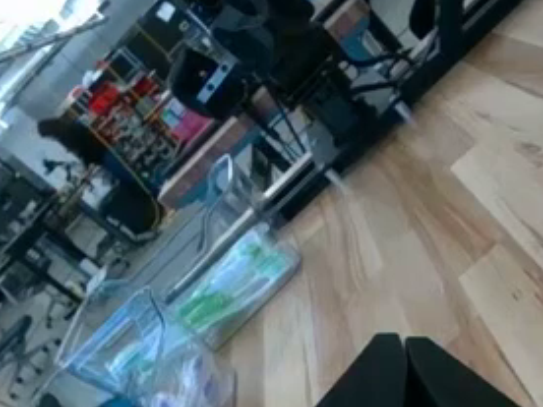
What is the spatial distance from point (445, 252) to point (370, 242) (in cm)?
11.3

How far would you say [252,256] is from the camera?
0.66 metres

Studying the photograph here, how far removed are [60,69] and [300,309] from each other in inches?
192.48

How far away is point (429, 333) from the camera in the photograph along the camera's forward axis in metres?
0.39

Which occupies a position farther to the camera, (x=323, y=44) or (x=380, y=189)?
(x=323, y=44)

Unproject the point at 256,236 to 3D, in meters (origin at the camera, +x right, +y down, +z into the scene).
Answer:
(-0.013, 0.035, 0.663)

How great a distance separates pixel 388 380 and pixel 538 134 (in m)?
0.42

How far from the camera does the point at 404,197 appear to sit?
22.14 inches

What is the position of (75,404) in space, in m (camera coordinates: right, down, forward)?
(-0.195, 0.203, 0.652)

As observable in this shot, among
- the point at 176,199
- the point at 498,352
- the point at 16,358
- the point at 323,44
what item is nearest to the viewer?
the point at 498,352

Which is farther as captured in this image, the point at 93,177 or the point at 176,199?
the point at 93,177

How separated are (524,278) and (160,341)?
0.35 metres

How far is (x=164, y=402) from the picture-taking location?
1.785 feet

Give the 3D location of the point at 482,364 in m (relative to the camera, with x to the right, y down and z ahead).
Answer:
(0.114, 0.087, 0.327)

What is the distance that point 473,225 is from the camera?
1.437 ft

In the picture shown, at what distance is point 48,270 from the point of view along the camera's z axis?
202.51 inches

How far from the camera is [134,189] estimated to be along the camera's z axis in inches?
212.92

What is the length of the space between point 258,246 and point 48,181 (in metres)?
4.73

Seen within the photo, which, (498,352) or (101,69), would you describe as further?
(101,69)

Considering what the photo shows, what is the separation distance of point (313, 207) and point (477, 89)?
0.751 ft

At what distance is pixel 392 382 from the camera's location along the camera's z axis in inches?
3.22

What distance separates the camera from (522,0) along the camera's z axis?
0.69 metres

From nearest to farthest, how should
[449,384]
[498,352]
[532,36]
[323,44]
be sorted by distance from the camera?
[449,384], [498,352], [532,36], [323,44]
